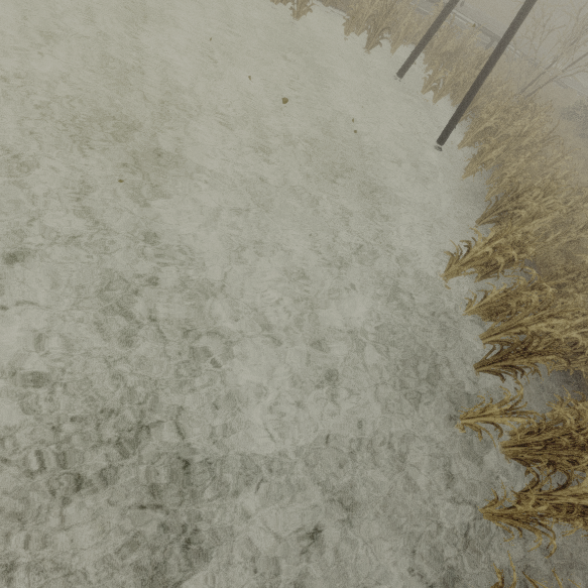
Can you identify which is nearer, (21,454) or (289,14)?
(21,454)

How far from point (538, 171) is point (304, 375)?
1222 centimetres

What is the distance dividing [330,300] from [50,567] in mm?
4919

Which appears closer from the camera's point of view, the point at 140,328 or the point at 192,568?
the point at 192,568

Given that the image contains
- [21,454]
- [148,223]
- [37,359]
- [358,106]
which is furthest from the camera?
[358,106]

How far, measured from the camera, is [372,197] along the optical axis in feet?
26.9

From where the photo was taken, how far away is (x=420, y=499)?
16.3ft

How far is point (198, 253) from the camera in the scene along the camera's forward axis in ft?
17.8

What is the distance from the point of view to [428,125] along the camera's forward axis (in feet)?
38.3

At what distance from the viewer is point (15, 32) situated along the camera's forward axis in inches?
240

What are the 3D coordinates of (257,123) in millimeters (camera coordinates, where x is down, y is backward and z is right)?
(-4211, -7813, -901)

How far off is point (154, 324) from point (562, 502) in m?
6.47

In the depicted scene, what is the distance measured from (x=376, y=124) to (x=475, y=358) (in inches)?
300

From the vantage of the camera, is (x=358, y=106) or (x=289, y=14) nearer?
(x=358, y=106)

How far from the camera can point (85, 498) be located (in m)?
3.46

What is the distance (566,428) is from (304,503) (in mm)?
3946

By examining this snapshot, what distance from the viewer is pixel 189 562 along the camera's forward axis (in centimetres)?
358

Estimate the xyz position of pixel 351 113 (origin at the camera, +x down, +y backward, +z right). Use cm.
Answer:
(-562, -991, 178)

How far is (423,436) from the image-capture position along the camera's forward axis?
5507 millimetres

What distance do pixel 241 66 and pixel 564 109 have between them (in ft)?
66.8

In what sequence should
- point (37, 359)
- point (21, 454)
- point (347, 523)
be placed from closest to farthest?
point (21, 454) → point (37, 359) → point (347, 523)

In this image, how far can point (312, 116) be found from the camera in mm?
8946

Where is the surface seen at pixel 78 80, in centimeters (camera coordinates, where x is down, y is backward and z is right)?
(-426, -617, -429)
